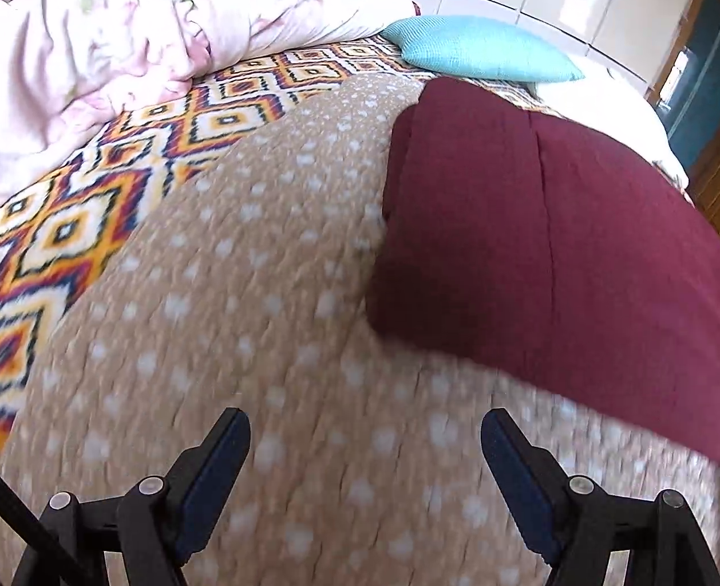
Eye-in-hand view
* **estimated depth of the spot at (x=193, y=165) (centimeters):** 28.2
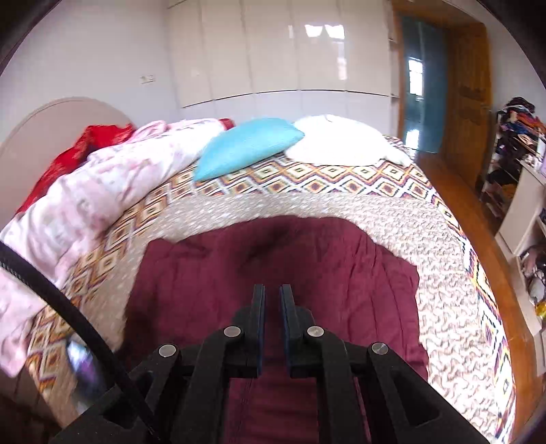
* **estimated depth of the spot at (x=204, y=294) (centimeters):** 30.3
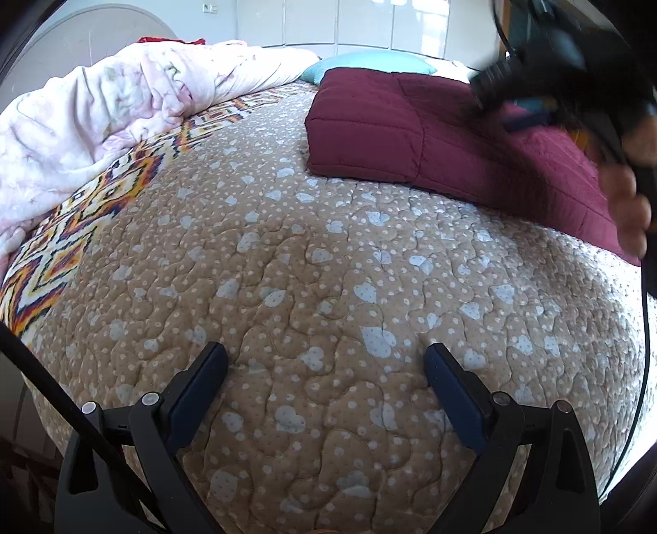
* **estimated depth of the spot at (x=266, y=371) (centimeters):** 10.1
